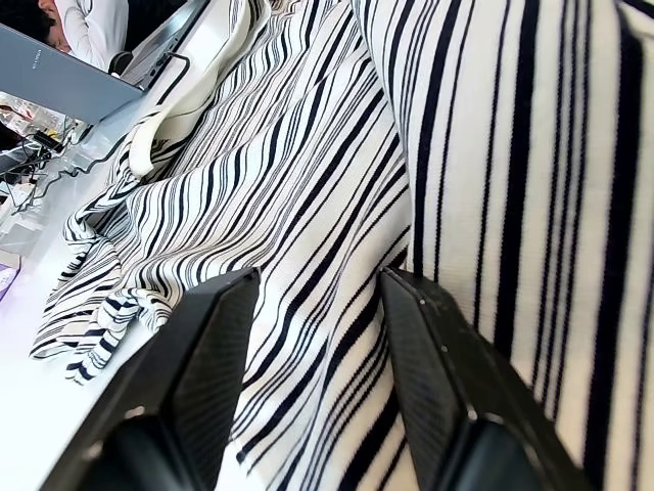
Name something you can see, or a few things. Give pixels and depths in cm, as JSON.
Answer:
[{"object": "grey laptop", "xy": [61, 83], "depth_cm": 49.7}]

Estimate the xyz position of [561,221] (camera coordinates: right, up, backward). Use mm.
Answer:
(55, 10, -74)

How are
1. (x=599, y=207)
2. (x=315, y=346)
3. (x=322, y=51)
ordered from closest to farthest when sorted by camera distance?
(x=599, y=207) → (x=315, y=346) → (x=322, y=51)

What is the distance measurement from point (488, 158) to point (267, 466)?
0.395 ft

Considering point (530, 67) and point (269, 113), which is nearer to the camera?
point (530, 67)

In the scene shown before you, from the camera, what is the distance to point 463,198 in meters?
0.086

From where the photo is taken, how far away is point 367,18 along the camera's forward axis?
129 millimetres

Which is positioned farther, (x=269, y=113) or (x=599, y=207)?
(x=269, y=113)

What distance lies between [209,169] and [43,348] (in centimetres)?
20.8

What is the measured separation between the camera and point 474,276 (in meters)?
0.083

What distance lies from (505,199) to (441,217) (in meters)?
0.016

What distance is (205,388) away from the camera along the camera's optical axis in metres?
0.064

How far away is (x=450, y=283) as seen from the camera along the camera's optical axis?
0.087m

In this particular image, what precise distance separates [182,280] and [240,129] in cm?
12.8

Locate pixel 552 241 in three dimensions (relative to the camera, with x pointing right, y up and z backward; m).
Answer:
(0.054, 0.005, -0.075)

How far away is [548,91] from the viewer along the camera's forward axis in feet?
0.249

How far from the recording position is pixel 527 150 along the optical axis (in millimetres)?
77

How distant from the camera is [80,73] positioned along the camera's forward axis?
1.560 ft
